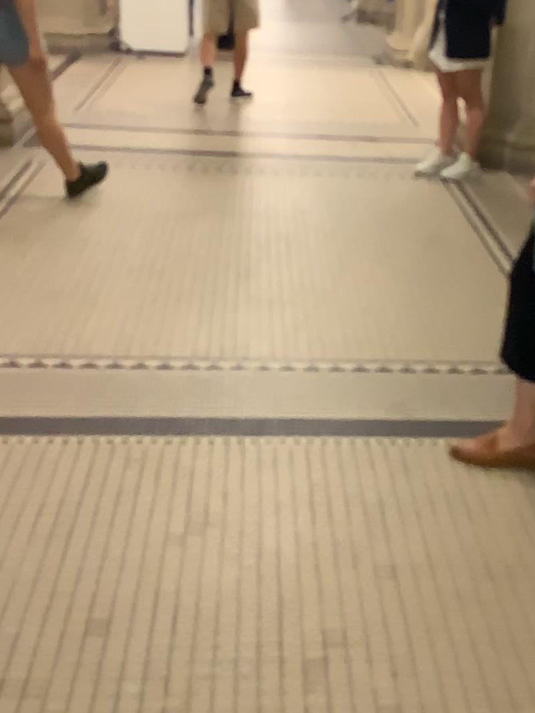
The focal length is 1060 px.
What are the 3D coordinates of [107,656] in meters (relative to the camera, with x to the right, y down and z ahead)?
(-0.31, 0.59, 2.17)

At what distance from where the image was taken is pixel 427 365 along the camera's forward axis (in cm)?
347

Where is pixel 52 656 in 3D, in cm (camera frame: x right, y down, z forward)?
(-42, 58, 217)

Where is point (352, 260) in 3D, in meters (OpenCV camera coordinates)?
(0.36, -0.40, 4.39)

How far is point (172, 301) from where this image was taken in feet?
12.9

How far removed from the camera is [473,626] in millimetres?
2268

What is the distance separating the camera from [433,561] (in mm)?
2488

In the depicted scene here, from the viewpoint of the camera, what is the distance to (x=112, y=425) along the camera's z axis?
3.06 m

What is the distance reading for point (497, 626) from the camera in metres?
2.27

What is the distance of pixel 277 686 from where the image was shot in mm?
2102

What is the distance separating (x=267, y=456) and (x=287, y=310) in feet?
3.40

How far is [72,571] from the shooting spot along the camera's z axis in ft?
7.97

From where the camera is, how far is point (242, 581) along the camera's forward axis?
2409 mm
